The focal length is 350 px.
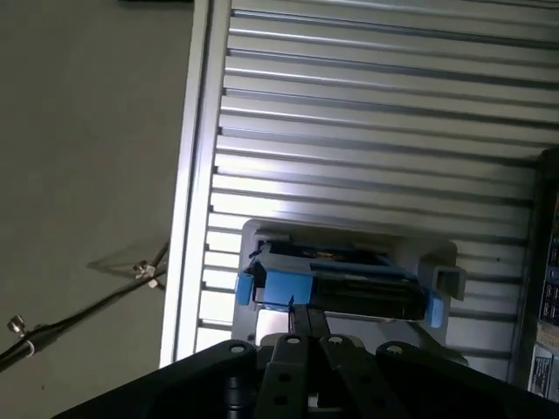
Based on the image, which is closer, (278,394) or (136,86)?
(278,394)

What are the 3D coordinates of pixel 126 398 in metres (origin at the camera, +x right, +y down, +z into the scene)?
(-0.035, 0.043, 0.080)

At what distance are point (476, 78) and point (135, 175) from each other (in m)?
1.074

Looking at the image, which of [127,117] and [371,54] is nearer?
[371,54]

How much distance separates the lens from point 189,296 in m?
0.355

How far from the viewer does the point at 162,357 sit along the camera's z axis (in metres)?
0.356

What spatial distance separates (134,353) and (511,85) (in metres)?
1.287

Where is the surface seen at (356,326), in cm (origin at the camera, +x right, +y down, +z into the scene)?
(7.6, 11.0, 33.7)

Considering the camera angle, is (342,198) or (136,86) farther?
(136,86)

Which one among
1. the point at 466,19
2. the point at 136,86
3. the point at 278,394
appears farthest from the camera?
the point at 136,86

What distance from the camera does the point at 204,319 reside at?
356mm

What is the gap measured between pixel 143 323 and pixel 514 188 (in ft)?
3.862

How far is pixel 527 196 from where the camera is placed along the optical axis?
345 millimetres

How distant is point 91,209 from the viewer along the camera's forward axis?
46.40 inches

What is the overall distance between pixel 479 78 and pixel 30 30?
1.439 metres

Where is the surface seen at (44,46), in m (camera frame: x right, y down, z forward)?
(-0.807, -0.579, 1.180)

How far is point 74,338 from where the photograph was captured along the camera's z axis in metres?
1.198

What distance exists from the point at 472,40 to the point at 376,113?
122 mm

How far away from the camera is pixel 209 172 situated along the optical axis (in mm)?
351

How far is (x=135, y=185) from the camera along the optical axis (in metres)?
1.172

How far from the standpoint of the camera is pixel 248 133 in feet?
1.151

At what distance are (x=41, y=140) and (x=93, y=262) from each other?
1.491ft

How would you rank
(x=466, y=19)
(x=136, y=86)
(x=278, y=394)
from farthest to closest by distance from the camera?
(x=136, y=86) → (x=466, y=19) → (x=278, y=394)
